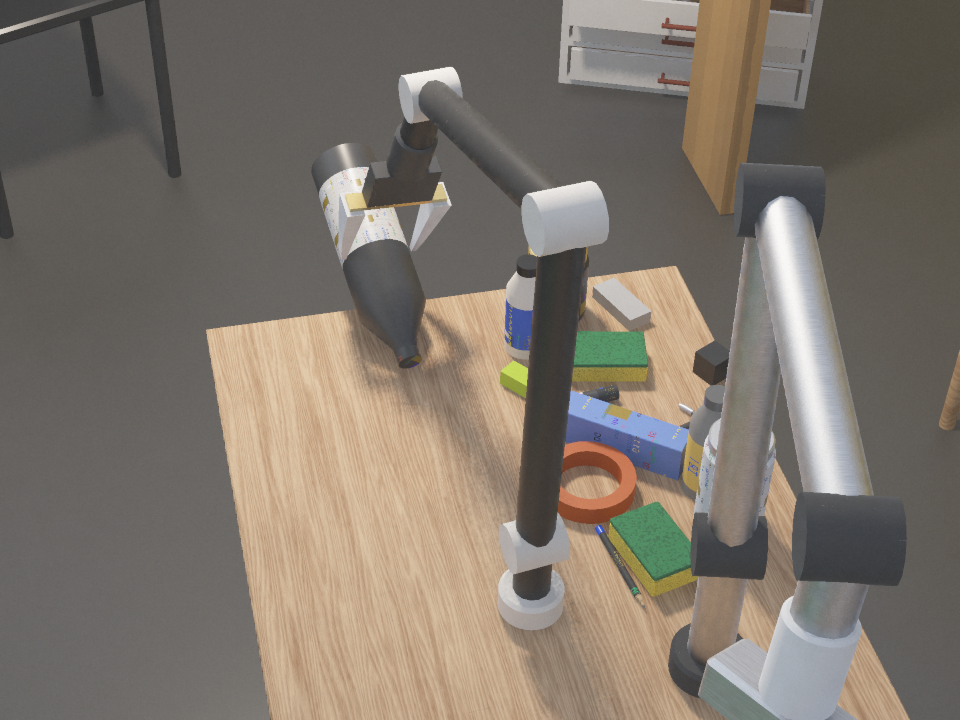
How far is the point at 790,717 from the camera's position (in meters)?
1.168

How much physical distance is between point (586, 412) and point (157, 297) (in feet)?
4.882

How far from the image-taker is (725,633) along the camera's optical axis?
5.300ft

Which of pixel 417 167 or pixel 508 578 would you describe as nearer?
pixel 508 578

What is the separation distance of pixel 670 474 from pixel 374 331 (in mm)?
415

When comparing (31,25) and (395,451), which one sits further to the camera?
(31,25)

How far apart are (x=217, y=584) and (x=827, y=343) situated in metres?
1.627

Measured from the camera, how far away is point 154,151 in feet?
11.628

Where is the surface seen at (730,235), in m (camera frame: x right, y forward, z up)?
(0.516, 3.356, 0.257)

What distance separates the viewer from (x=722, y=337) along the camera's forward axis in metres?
3.116

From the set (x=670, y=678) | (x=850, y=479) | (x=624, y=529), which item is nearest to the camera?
(x=850, y=479)

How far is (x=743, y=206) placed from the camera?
1.324 meters

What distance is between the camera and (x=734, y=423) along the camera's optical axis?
1458 mm

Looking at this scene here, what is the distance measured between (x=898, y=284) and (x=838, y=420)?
217.3cm

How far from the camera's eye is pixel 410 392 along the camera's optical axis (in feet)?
6.554

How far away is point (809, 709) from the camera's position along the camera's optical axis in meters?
1.161

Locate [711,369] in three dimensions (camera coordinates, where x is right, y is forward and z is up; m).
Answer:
(0.284, 2.001, -0.012)
